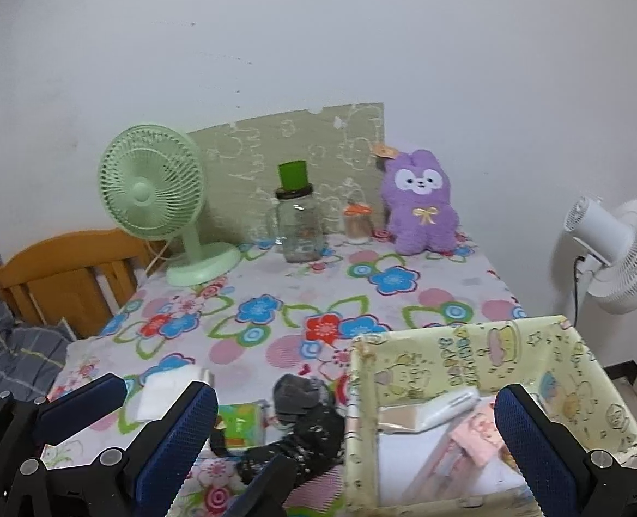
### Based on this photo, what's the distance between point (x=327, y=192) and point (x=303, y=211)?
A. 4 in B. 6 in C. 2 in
B

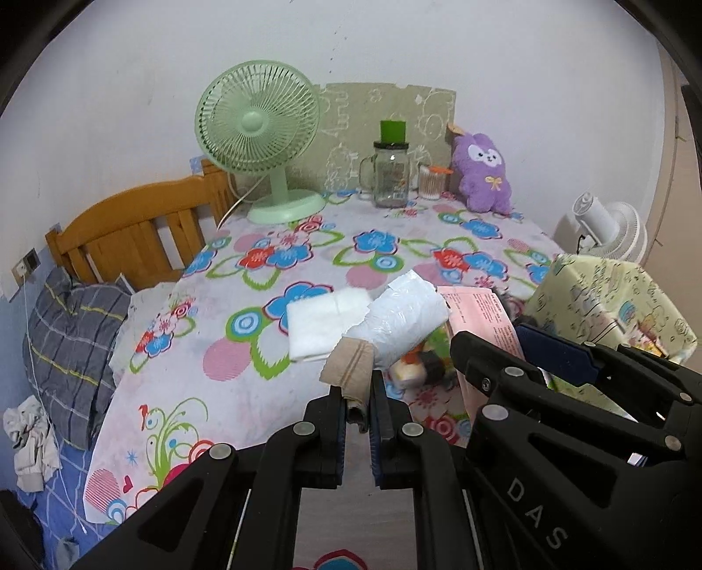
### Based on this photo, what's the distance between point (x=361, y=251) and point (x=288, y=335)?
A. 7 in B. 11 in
A

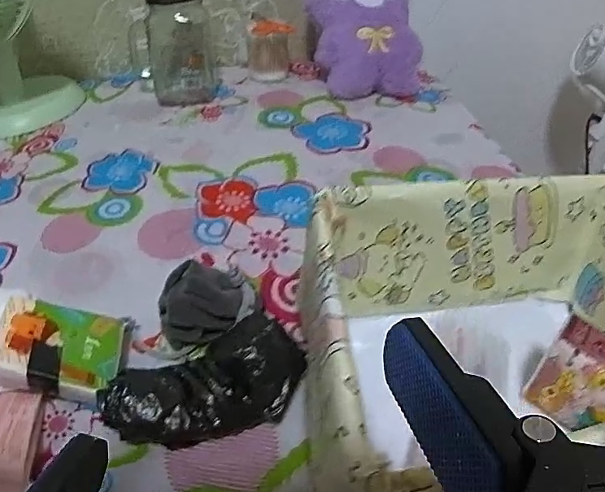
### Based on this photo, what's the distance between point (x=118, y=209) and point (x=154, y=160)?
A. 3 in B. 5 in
A

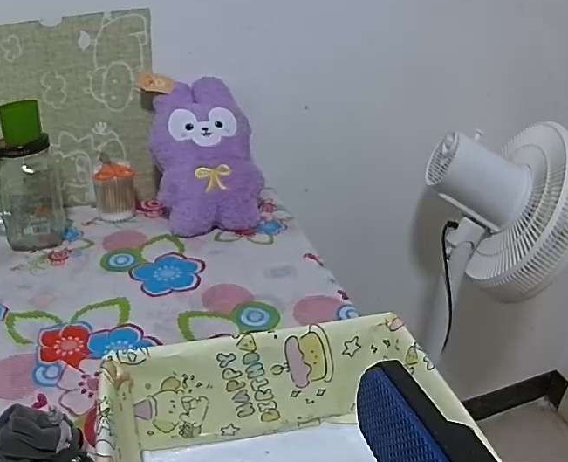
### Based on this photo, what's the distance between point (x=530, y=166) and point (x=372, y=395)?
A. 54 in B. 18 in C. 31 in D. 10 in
C

